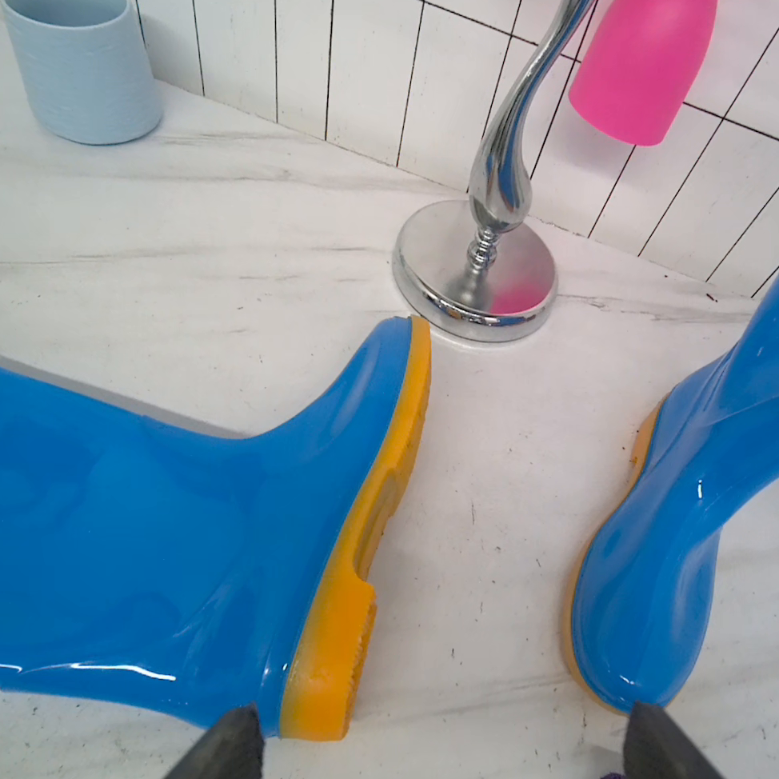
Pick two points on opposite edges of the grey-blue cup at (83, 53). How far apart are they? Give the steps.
Real size ≈ 9.7 cm
Edge pixels: (21, 72), (141, 37)
Size in the image = √((141 − 21)² + (72 − 37)²) = 125 px
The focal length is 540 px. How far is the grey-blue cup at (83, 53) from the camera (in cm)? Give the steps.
Distance from the camera = focal length × real size / size in the image = 540 × 9.7 / 125 = 41.9 cm
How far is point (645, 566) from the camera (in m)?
0.308
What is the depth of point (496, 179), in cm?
39.4
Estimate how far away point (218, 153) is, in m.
0.510
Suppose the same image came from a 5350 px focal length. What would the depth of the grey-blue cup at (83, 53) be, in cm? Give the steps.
Distance from the camera = focal length × real size / size in the image = 5350 × 9.7 / 125 = 415.2 cm
